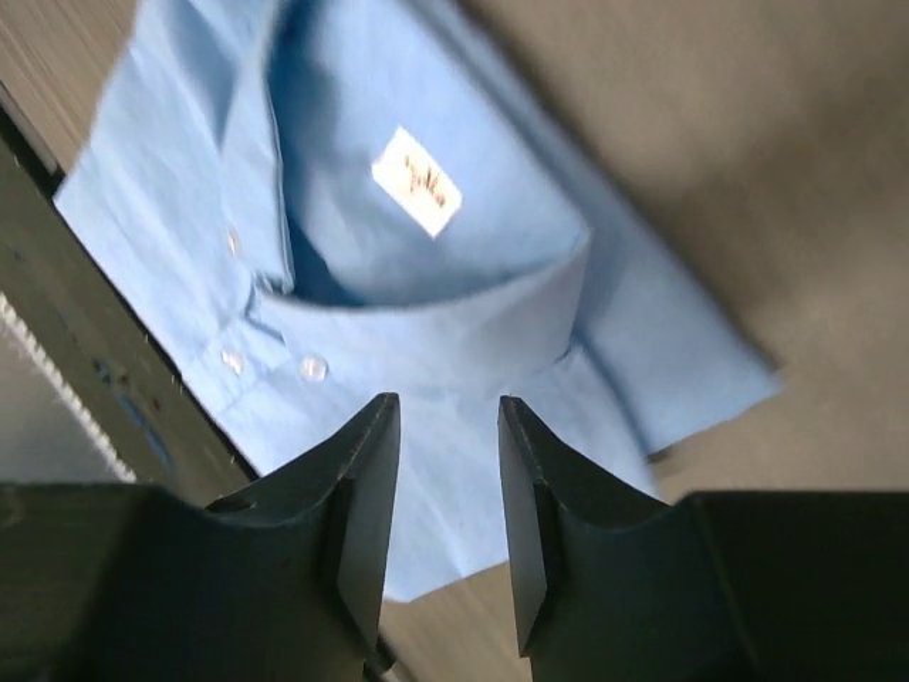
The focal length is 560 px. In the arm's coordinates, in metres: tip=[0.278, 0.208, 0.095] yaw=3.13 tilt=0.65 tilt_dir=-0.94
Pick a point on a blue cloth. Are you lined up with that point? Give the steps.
Blue cloth: at (222, 195)
Where the gripper would land if lowered straight down: (496, 358)
Gap right in the picture ≈ -0.121 m
Gap up in the picture ≈ 0.045 m
Picture right, in the arm's axes = (cos(yaw), sin(yaw)) = (cos(3.13), sin(3.13)) = (-1.000, 0.012)
Picture up, in the arm's axes = (-sin(yaw), cos(yaw)) = (-0.012, -1.000)
Move = gap right * picture right + gap up * picture up = -0.121 * (-1.000, 0.012) + 0.045 * (-0.012, -1.000) = (0.120, -0.046) m
Goal = tip + move = (0.278, 0.208) + (0.120, -0.046) = (0.398, 0.162) m
Length of the move = sqrt(0.120^2 + (-0.046)^2) = 0.129 m
Lined up (within 0.02 m)? 0.129 >= 0.02, so no
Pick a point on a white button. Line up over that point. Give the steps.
White button: at (314, 368)
Where the gripper would land if lowered straight down: (496, 358)
Gap right in the picture ≈ -0.088 m
Gap up in the picture ≈ -0.026 m
Picture right, in the arm's axes = (cos(yaw), sin(yaw)) = (cos(3.13), sin(3.13)) = (-1.000, 0.012)
Picture up, in the arm's axes = (-sin(yaw), cos(yaw)) = (-0.012, -1.000)
Move = gap right * picture right + gap up * picture up = -0.088 * (-1.000, 0.012) + (-0.026) * (-0.012, -1.000) = (0.088, 0.025) m
Goal = tip + move = (0.278, 0.208) + (0.088, 0.025) = (0.366, 0.233) m
Length of the move = sqrt(0.088^2 + 0.025^2) = 0.091 m
Already lined up (within 0.02 m)? 0.091 >= 0.02, so no
